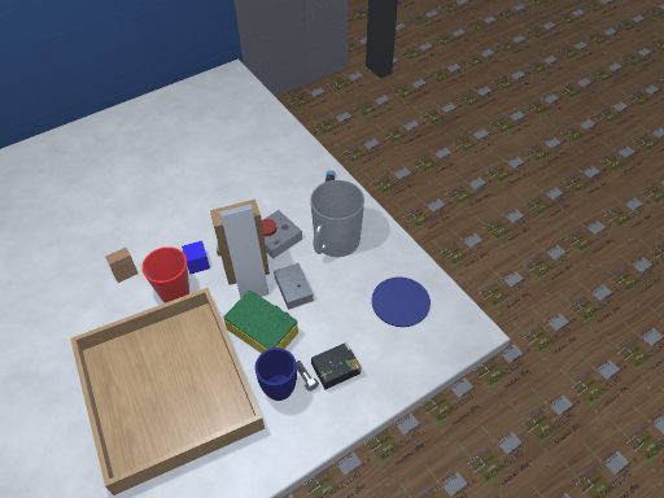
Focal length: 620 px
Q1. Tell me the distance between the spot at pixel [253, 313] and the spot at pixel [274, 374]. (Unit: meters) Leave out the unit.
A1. 0.104

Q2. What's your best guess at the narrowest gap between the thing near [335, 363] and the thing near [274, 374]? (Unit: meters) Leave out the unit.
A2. 0.033

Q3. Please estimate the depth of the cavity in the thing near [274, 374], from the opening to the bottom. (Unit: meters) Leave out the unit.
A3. 0.067

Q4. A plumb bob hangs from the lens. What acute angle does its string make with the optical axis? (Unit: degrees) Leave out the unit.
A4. 38

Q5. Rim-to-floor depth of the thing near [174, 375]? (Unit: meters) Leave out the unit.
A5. 0.033

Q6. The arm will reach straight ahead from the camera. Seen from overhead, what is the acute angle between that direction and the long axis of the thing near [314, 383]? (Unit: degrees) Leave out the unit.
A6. 32

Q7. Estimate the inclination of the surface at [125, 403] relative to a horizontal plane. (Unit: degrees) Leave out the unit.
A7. 0

